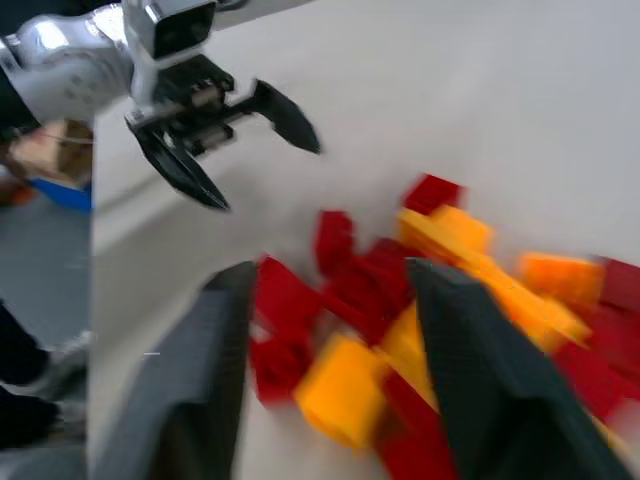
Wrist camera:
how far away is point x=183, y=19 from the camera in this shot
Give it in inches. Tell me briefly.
Looks like 8.8 in.
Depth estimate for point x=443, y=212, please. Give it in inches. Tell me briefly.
Roughly 8.9 in from the viewpoint.
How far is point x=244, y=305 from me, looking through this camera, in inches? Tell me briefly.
Its depth is about 3.2 in.
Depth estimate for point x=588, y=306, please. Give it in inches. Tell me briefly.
7.4 in or so.
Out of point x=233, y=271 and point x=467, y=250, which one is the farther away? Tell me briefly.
Point x=467, y=250 lies farther out.
